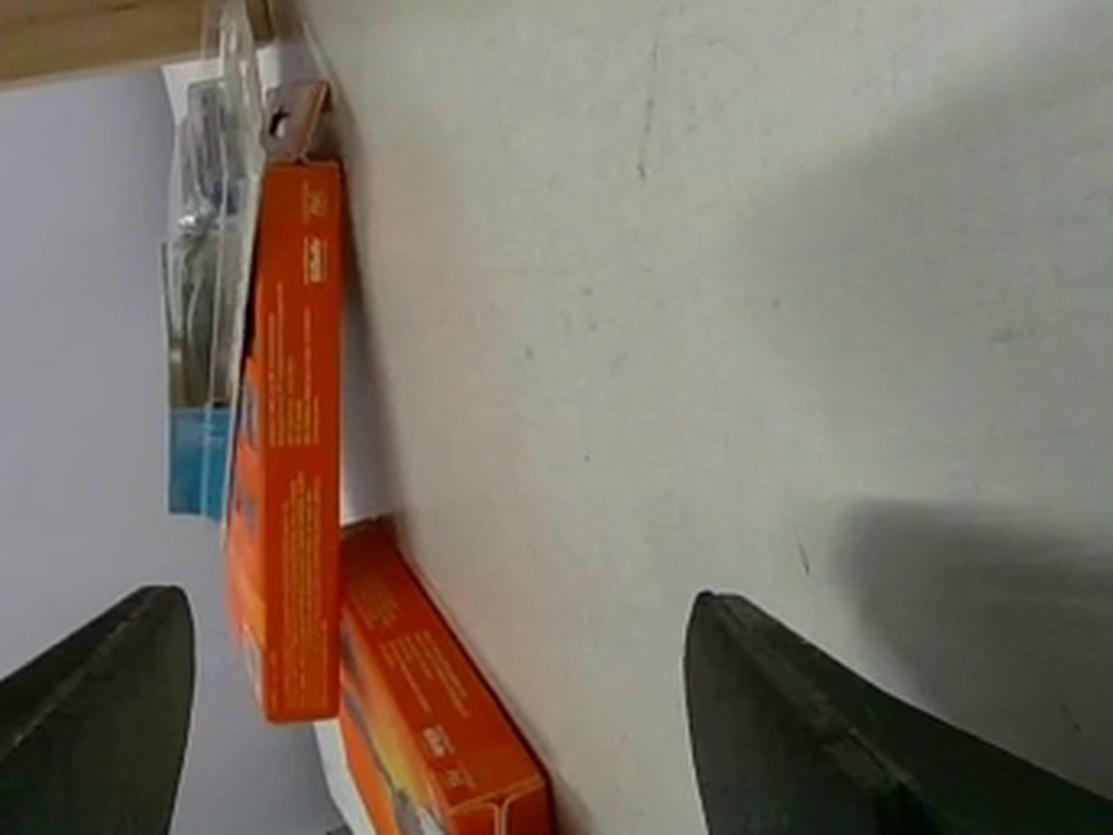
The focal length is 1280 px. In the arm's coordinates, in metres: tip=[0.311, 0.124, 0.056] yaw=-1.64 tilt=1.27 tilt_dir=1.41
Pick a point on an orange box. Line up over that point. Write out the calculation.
Orange box: at (286, 445)
Where the gripper would land: (781, 504)
Offset right in the image: about -0.181 m
Offset up in the image: about -0.154 m, ignoring height (the point only appears above the landing spot because of the viewpoint)
Image right, in the arm's axes = (cos(yaw), sin(yaw)) = (cos(-1.64), sin(-1.64)) = (-0.069, -0.998)
Image up, in the arm's axes = (-sin(yaw), cos(yaw)) = (0.998, -0.069)
Move = offset right * image right + offset up * image up = -0.181 * (-0.069, -0.998) + (-0.154) * (0.998, -0.069) = (-0.141, 0.191) m
Target = tip + move = (0.311, 0.124) + (-0.141, 0.191) = (0.170, 0.315) m
Length of the move = sqrt((-0.141)^2 + 0.191^2) = 0.237 m
Lined up before moving (within 0.02 m)? 0.237 >= 0.02, so no
